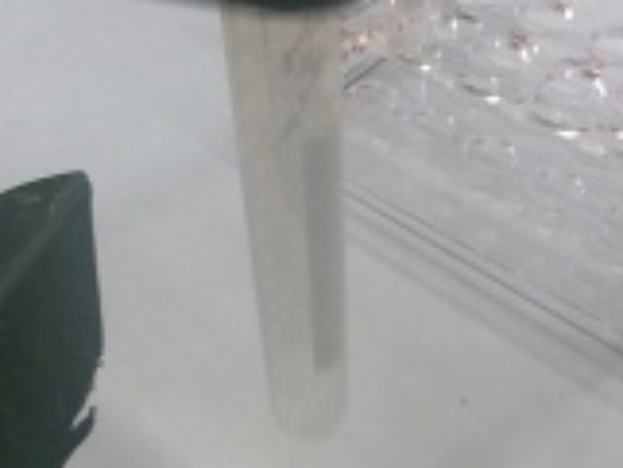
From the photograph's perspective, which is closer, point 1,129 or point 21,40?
point 1,129

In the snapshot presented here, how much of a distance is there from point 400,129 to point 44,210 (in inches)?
8.40

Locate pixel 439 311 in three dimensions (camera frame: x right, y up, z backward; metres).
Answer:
(0.040, -0.024, -0.265)

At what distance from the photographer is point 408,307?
26.6 cm

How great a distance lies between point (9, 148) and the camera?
33.5cm

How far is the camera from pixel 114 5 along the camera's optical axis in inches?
15.78

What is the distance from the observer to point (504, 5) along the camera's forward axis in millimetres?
252

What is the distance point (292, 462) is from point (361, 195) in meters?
0.106

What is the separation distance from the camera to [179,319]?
270 mm

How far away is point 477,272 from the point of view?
27.4 cm

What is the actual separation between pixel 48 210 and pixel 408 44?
17.6cm

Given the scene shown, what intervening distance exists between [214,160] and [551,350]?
0.143 m

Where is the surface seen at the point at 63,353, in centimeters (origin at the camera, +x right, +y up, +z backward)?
(-2.6, -1.3, -8.8)

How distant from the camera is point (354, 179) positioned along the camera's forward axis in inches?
12.09

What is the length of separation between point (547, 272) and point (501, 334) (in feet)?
0.080

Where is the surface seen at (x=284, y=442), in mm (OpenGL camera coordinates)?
(-8, -59, -237)

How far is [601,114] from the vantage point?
218 millimetres

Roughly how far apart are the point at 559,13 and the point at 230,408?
152 millimetres

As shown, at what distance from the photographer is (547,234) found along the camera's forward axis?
0.252 meters

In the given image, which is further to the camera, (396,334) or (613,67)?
(396,334)

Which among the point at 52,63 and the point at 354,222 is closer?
the point at 354,222

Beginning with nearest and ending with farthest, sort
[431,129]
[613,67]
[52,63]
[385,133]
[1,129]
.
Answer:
[613,67]
[431,129]
[385,133]
[1,129]
[52,63]

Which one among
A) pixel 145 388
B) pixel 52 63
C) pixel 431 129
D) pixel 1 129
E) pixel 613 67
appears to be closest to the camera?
pixel 613 67
